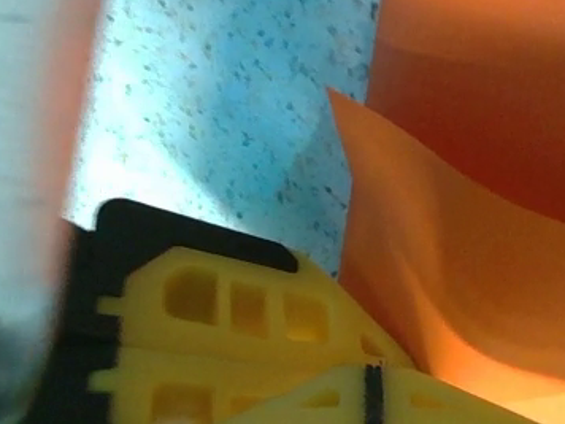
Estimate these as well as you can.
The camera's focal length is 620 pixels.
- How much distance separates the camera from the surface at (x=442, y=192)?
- Around 11.1cm
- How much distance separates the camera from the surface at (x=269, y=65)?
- Around 14.2cm
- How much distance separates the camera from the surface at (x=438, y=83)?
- Around 10.7cm
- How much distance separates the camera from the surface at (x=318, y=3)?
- Around 12.5cm
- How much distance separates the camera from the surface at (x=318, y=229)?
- Around 14.3cm
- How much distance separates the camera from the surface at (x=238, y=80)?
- Around 15.2cm
